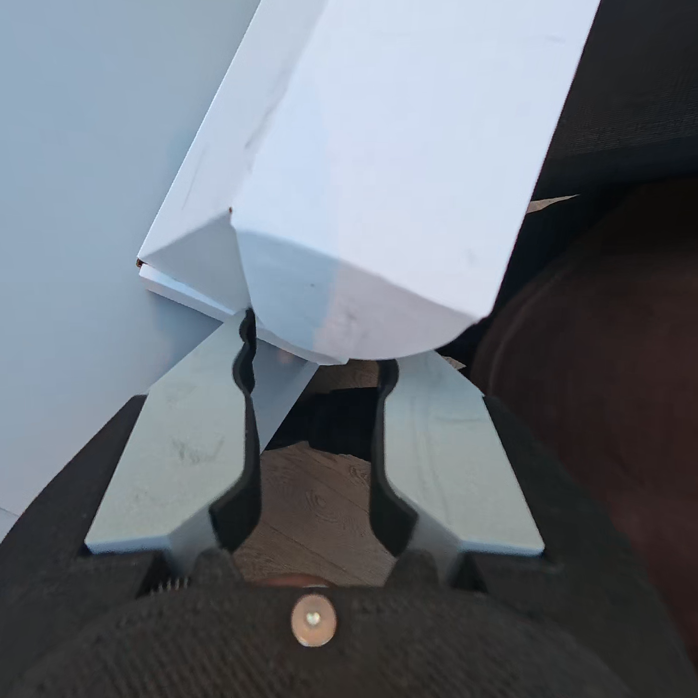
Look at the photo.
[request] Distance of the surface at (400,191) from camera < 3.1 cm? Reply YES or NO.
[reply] NO
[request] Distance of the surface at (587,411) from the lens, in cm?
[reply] Roughly 24.0 cm.
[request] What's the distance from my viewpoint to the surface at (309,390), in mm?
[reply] Roughly 1041 mm.
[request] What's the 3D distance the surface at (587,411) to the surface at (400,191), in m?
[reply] Around 0.226 m.
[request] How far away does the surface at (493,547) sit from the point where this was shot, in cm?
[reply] 6.4 cm from the camera.
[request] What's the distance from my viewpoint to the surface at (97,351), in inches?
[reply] 7.5 in or so.
